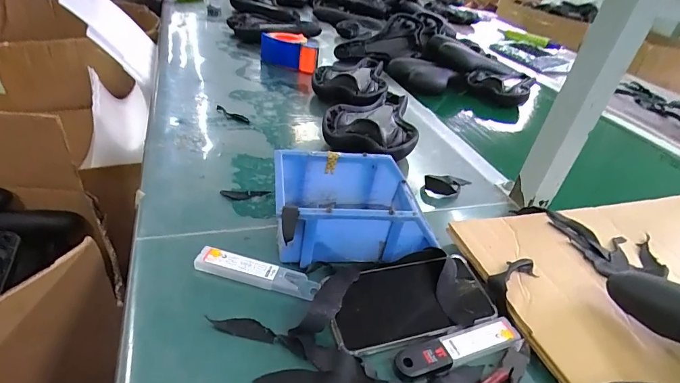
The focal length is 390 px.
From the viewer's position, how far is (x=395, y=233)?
40.9 cm

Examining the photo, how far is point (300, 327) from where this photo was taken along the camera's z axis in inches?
13.50

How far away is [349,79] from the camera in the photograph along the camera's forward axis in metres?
0.801

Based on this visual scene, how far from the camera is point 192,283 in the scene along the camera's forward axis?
0.384 metres

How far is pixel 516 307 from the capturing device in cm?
38.9

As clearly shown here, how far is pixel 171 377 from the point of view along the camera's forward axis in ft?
1.004

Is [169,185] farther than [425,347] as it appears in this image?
Yes

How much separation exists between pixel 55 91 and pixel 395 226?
0.947m

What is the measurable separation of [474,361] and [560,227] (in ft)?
0.843

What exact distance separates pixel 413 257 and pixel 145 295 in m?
0.263

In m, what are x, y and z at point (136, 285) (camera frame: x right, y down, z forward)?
(-0.191, 0.088, 0.369)

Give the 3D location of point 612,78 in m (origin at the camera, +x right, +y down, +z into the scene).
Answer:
(0.313, -0.130, 0.453)

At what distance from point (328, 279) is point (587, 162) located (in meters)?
0.985

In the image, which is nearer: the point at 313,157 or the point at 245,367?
the point at 245,367

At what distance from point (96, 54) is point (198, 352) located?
0.942 metres

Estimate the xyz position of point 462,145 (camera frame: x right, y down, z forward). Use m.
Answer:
(0.223, -0.084, 0.714)

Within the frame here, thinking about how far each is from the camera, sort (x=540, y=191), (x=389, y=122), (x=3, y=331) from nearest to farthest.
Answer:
(x=3, y=331), (x=540, y=191), (x=389, y=122)

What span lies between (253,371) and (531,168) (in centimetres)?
44.3

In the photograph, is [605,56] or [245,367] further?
[605,56]

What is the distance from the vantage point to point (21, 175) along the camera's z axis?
2.410 ft

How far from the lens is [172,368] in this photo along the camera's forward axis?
12.32 inches

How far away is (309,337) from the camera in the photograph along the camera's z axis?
1.120 feet

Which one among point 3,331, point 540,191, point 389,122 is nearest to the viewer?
point 3,331
